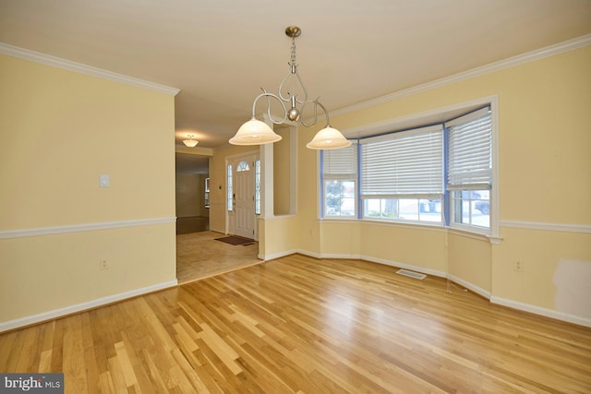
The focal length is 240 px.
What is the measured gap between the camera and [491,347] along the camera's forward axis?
1.91 metres

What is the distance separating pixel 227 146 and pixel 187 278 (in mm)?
4340

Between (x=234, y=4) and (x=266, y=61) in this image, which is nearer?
(x=234, y=4)

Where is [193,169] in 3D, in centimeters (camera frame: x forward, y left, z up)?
(1088, 466, 126)

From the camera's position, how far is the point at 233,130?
210 inches

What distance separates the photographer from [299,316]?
2383 mm

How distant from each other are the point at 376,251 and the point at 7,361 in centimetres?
423

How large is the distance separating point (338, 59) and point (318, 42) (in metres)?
0.37

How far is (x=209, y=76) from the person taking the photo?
2.82 m

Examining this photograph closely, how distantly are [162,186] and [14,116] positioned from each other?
1402 mm

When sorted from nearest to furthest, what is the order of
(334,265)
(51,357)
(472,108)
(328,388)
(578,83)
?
1. (328,388)
2. (51,357)
3. (578,83)
4. (472,108)
5. (334,265)

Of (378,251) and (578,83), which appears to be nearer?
(578,83)

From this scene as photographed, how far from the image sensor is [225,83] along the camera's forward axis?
3012 mm

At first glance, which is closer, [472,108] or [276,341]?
[276,341]

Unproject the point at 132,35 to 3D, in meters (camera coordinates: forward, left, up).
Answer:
(2.07, 1.42, 1.40)

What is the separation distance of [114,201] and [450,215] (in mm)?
4366

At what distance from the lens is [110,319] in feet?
7.73

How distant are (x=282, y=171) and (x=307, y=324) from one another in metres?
3.39

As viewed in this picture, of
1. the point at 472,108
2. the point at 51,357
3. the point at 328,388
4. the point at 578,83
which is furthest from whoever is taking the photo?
the point at 472,108

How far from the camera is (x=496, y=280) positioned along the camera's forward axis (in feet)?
8.71

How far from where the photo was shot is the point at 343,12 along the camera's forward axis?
5.98 ft

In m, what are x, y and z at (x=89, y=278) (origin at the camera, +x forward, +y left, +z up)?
(2.60, 2.25, -0.89)

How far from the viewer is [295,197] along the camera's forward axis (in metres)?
4.73
